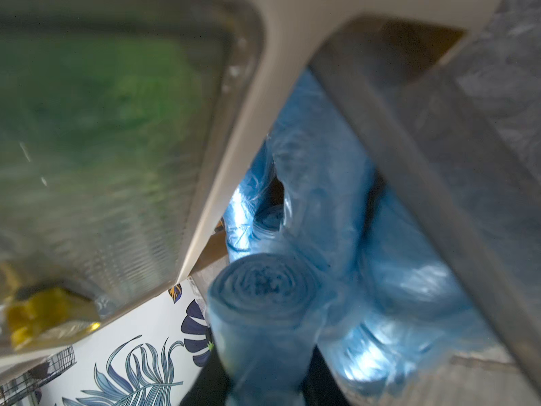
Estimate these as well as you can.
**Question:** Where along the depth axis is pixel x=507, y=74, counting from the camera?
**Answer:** about 2.9 inches

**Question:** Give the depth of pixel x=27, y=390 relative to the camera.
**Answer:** about 18.5 inches

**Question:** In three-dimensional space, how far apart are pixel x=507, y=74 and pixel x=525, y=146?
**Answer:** about 0.9 inches

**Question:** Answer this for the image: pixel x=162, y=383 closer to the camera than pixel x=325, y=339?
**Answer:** no

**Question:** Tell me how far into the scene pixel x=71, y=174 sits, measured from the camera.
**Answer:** about 1.8 inches

